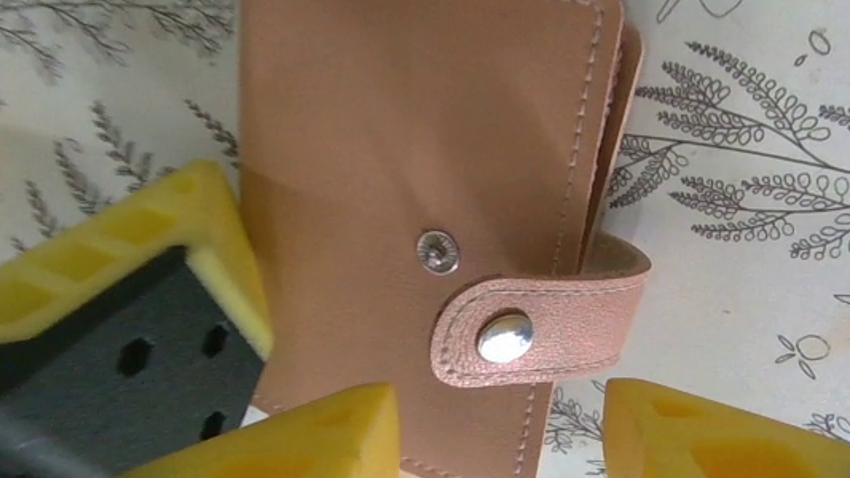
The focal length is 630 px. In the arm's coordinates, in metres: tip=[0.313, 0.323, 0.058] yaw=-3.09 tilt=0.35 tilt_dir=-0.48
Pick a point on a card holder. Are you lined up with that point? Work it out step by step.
Card holder: pixel (418, 160)
Going straight down, the gripper lands at: (524, 365)
Gap right in the picture: about -0.025 m
Gap up in the picture: about 0.030 m
Picture right, in the arm's axes = (cos(yaw), sin(yaw)) = (cos(-3.09), sin(-3.09)) = (-0.999, -0.052)
Picture up, in the arm's axes = (-sin(yaw), cos(yaw)) = (0.052, -0.999)
Move = gap right * picture right + gap up * picture up = -0.025 * (-0.999, -0.052) + 0.030 * (0.052, -0.999) = (0.027, -0.029) m
New position = tip + move = (0.313, 0.323) + (0.027, -0.029) = (0.340, 0.294) m
Distance to move = sqrt(0.027^2 + (-0.029)^2) = 0.040 m
Lined up (within 0.02 m)? 0.040 >= 0.02, so no
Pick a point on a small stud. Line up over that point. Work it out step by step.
Small stud: pixel (439, 252)
Going straight down, the gripper lands at: (524, 365)
Gap right in the picture: about -0.021 m
Gap up in the picture: about 0.012 m
Picture right, in the arm's axes = (cos(yaw), sin(yaw)) = (cos(-3.09), sin(-3.09)) = (-0.999, -0.052)
Picture up, in the arm's axes = (-sin(yaw), cos(yaw)) = (0.052, -0.999)
Move = gap right * picture right + gap up * picture up = -0.021 * (-0.999, -0.052) + 0.012 * (0.052, -0.999) = (0.022, -0.011) m
New position = tip + move = (0.313, 0.323) + (0.022, -0.011) = (0.335, 0.312) m
Distance to move = sqrt(0.022^2 + (-0.011)^2) = 0.025 m
Lined up before moving (within 0.02 m)? 0.025 >= 0.02, so no
